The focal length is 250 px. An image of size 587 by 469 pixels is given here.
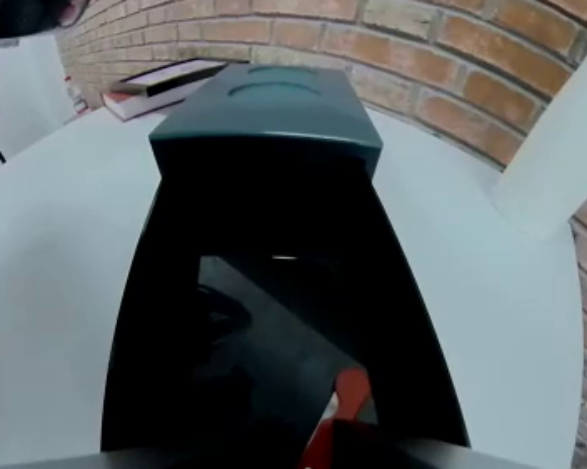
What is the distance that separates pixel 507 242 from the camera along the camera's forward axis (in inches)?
8.39

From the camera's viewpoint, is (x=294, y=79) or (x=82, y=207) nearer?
(x=82, y=207)

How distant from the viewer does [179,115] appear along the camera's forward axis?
0.177m

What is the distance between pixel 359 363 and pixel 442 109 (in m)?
0.409

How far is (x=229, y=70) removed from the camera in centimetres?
29.2

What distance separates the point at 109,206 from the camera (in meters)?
0.217

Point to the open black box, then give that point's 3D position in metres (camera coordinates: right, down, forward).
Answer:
(145, 311), at (-0.067, 0.031, 0.100)

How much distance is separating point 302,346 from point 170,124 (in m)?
0.167

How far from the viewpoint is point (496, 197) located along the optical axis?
259mm

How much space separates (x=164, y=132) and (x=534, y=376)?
0.307 metres

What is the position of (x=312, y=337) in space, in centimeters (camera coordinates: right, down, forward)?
(1.0, 5.2, 11.9)

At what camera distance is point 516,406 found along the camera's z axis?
10.3cm

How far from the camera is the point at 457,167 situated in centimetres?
31.1

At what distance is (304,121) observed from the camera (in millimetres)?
176

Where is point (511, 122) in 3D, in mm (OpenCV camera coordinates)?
(301, -179, 288)

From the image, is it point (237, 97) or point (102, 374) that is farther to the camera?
point (237, 97)

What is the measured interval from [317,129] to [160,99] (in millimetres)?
351
